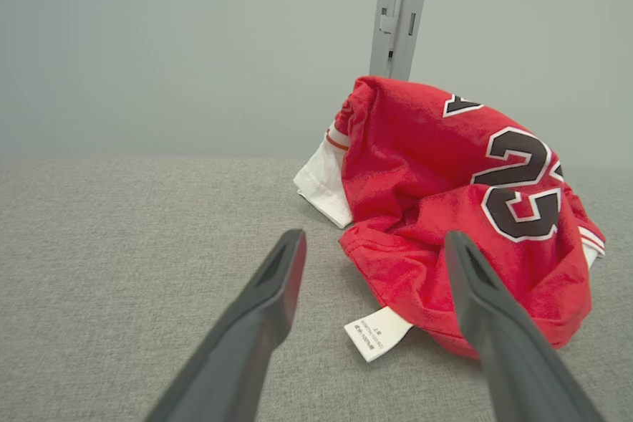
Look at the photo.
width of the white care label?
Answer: 2.2 cm
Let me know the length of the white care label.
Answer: 3.1 cm
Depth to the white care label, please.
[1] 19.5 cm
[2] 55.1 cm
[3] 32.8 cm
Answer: [1] 19.5 cm
